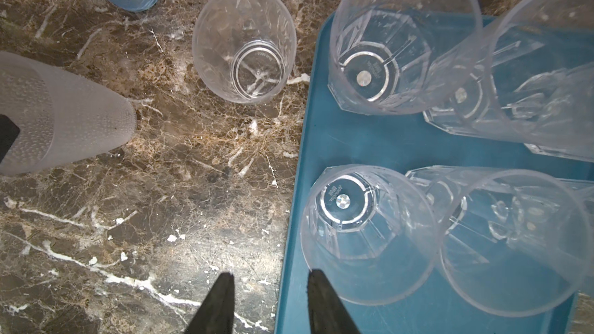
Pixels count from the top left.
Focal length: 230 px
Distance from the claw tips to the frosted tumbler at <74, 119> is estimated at 17 cm.
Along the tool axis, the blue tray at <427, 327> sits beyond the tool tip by 7 cm.
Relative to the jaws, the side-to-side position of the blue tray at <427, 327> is 16 cm right.
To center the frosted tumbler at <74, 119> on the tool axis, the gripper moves 14 cm left and 3 cm up.
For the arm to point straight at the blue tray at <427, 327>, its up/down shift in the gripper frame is 17 cm down.
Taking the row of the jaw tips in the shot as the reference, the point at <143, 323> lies below it.
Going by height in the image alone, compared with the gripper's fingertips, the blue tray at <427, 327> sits lower.
